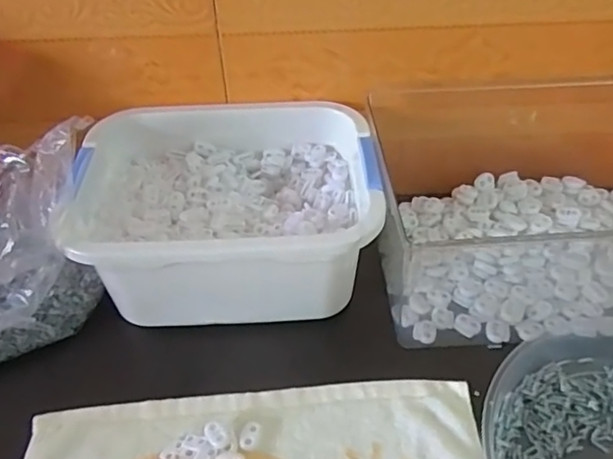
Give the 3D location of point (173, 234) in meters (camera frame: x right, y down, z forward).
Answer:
(-0.108, 0.004, 0.443)

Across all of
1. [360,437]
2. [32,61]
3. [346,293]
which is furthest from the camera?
[32,61]

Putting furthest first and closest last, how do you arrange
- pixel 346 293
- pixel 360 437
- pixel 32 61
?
pixel 32 61 > pixel 346 293 > pixel 360 437

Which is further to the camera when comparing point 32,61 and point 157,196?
point 32,61

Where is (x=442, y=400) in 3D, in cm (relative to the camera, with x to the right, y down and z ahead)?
(10.6, 13.3, 42.6)

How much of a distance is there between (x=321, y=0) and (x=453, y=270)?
0.268m

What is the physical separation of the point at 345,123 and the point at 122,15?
21.6 centimetres

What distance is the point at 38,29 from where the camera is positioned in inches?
18.69

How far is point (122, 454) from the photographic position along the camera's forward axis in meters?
0.397

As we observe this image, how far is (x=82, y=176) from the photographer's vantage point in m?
0.446

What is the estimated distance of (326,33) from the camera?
0.480m

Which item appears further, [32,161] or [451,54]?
[451,54]

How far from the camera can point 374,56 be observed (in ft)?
1.657

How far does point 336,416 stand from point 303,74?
30.3 cm

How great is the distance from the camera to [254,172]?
21.38 inches

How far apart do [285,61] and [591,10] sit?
27.1 centimetres

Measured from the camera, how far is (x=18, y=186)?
1.451 feet

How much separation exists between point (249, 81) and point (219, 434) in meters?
0.312

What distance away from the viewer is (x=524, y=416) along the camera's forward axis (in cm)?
41.4

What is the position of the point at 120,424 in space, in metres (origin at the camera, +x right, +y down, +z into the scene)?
(-0.141, 0.148, 0.414)

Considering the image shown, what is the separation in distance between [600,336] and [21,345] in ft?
1.608

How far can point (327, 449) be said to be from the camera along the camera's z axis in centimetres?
40.1
